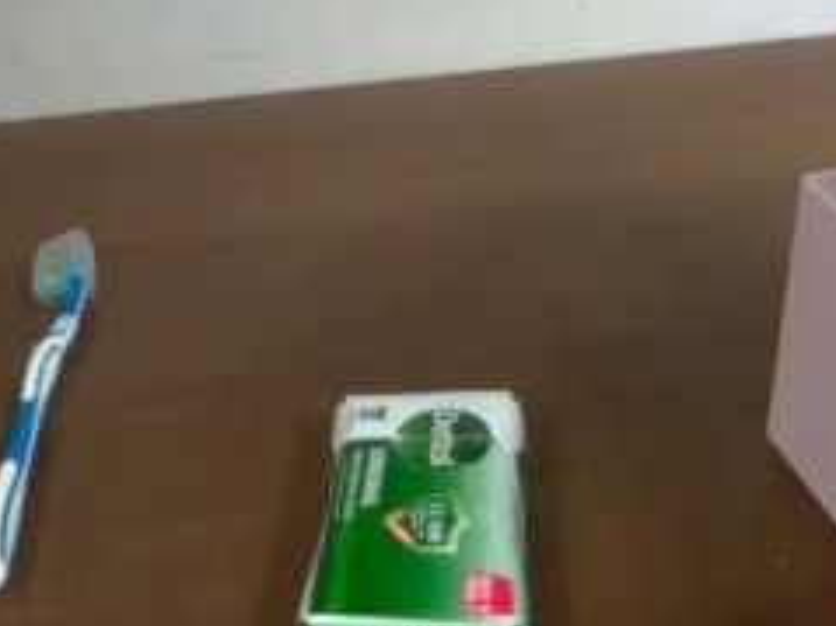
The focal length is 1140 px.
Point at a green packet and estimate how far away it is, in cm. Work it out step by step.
Position in the image: (414, 599)
Endpoints: (324, 538), (523, 533)
Size in the image = √((523 − 324)² + (538 − 533)²) = 199 px
Physical size ≈ 5.2 cm
Depth = focal length × physical size ÷ size in the image = 1140 × 5.2 ÷ 199 = 29.8 cm
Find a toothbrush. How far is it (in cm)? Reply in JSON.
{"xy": [64, 274], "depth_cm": 46.3}
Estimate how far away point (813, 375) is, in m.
0.33
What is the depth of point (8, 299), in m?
0.47
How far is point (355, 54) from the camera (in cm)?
61.8
